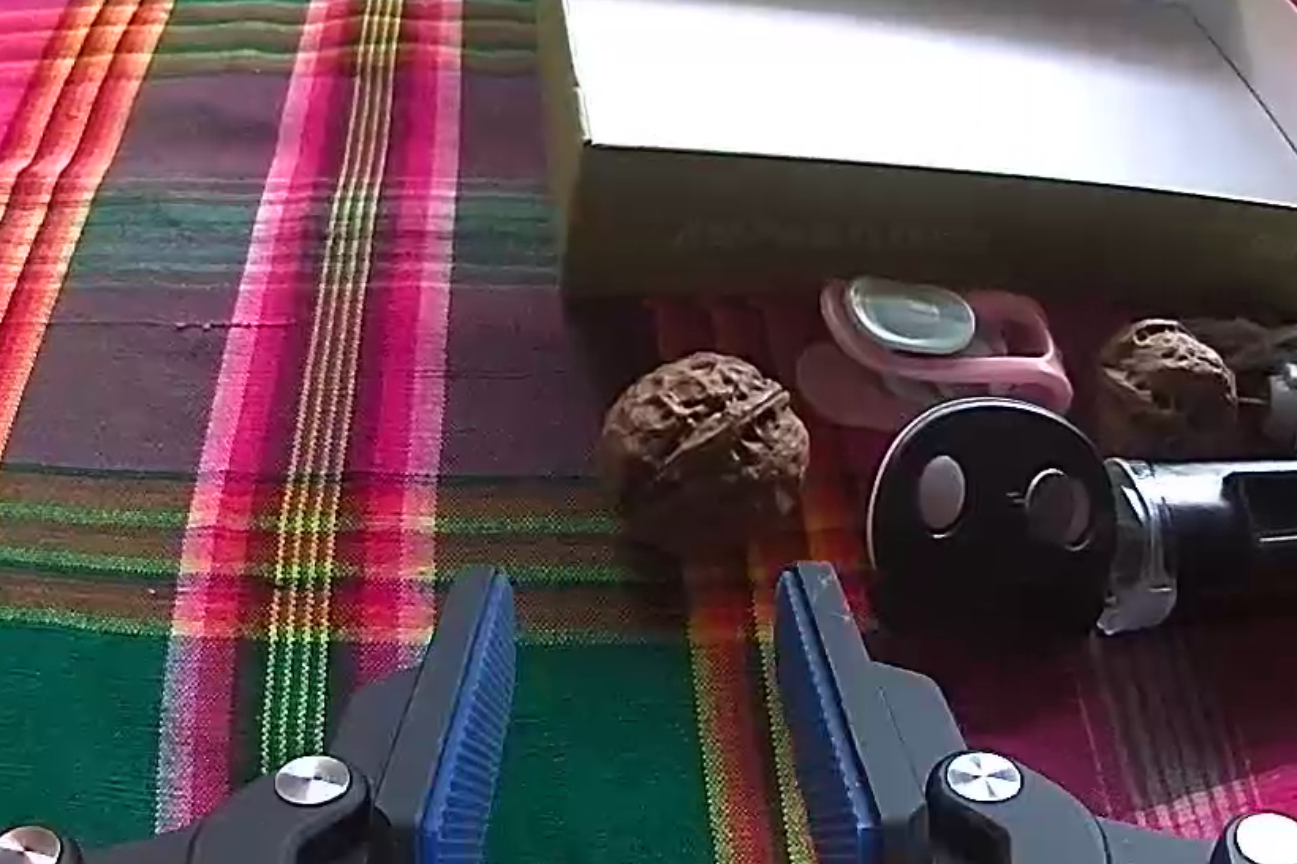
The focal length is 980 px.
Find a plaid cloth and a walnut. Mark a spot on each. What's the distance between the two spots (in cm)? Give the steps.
Plaid cloth: pixel (11, 451), depth ≈ 13.7 cm
Walnut: pixel (706, 443), depth ≈ 13.1 cm
Offset across the image ≈ 11.3 cm
Depth offset = 13.7 − 13.1 = 0.6 cm
Distance = √(offset across the image² + depth offset²) = √(11.3² + 0.6²) = 11.3 cm
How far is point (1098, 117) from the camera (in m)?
0.241
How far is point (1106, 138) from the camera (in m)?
0.235
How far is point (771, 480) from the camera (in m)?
0.134
